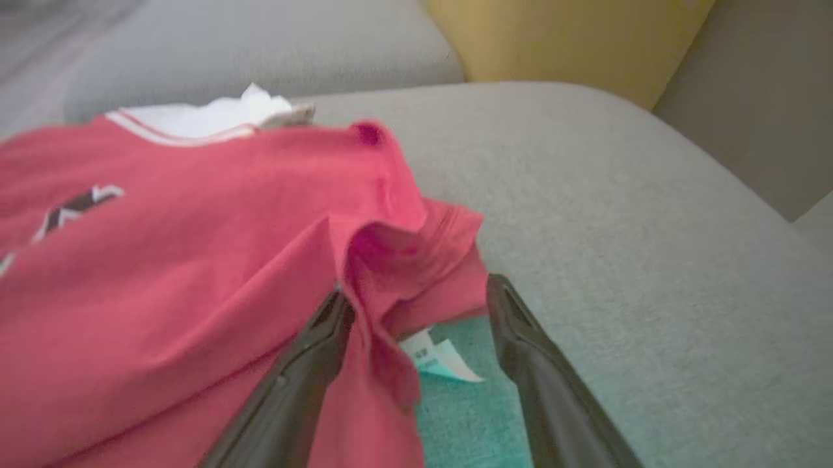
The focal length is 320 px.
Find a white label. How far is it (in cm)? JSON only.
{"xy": [436, 357], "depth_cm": 13.0}
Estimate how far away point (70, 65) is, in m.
1.232
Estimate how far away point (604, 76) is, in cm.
44.2
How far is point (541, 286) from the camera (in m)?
0.157
